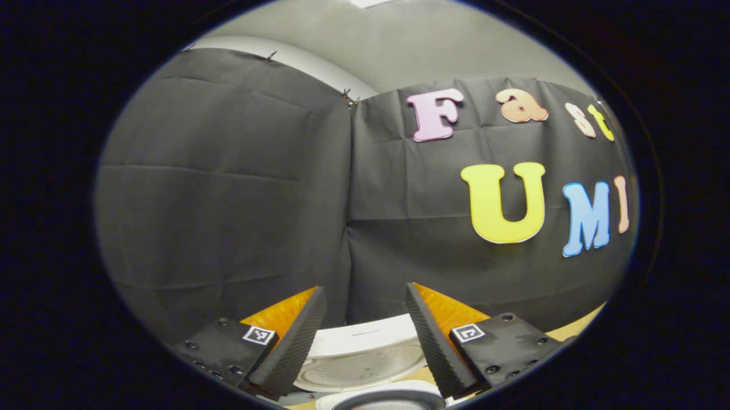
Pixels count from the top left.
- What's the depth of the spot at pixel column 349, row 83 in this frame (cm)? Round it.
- 204 cm from the camera.
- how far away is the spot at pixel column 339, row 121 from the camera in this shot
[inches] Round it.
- It's 40 in away.
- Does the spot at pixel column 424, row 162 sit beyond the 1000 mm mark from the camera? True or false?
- False.
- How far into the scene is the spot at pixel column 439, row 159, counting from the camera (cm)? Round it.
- It's about 73 cm away.
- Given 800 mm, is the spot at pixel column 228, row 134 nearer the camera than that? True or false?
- True.
